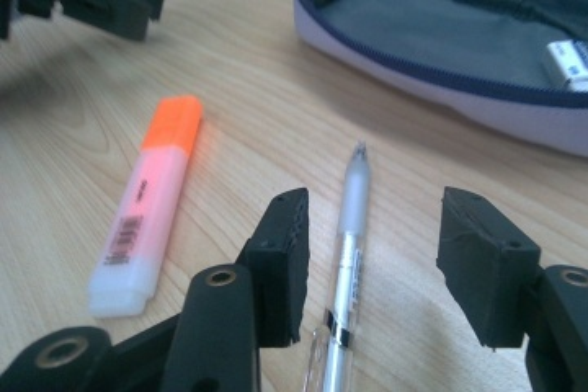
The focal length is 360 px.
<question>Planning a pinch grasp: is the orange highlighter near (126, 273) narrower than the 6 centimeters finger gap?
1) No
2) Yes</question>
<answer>2)</answer>
